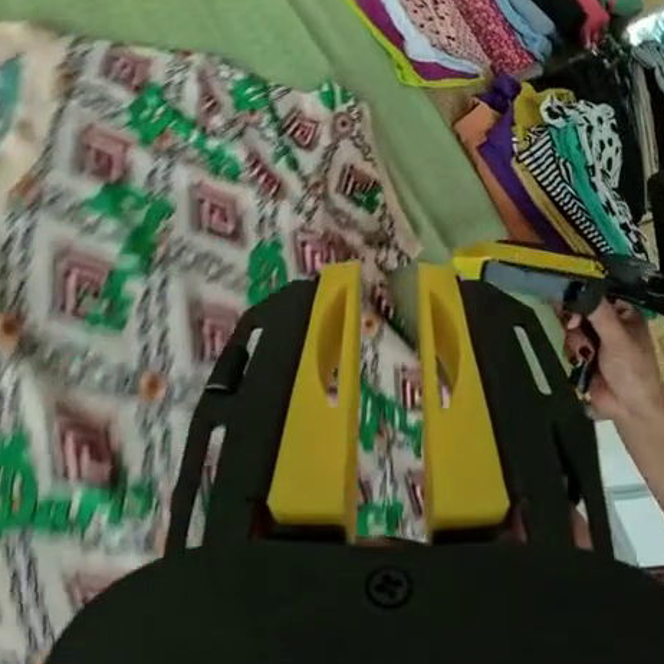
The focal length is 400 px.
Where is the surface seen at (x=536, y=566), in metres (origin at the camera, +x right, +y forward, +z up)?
(0.028, 0.049, -0.035)

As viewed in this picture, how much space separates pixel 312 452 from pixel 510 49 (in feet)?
3.717

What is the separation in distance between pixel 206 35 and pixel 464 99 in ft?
1.919

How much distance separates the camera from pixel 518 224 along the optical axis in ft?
2.211

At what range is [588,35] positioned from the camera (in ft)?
2.423

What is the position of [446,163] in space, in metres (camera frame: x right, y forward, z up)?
(0.190, 0.623, 0.285)

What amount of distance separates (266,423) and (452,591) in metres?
0.046

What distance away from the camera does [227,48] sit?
1.321 ft

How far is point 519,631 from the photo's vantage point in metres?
0.043

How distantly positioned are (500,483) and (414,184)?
21.82 inches

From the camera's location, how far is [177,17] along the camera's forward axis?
1.195 feet

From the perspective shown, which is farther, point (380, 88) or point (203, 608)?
point (380, 88)

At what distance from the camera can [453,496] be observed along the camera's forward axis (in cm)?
6.7

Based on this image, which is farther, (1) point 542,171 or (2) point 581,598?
(1) point 542,171

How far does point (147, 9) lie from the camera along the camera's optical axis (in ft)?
1.122

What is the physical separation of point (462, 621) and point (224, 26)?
56.7 centimetres

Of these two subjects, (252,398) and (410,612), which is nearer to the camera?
(410,612)

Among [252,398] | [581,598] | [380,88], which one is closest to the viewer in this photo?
[581,598]

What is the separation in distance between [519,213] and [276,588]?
2.449 feet

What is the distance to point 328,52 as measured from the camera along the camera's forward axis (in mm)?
506

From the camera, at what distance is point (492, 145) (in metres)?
0.618

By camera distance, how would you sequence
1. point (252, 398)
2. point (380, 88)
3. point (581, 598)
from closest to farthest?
1. point (581, 598)
2. point (252, 398)
3. point (380, 88)

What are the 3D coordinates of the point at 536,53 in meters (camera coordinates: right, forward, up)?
(0.542, 0.831, 0.754)
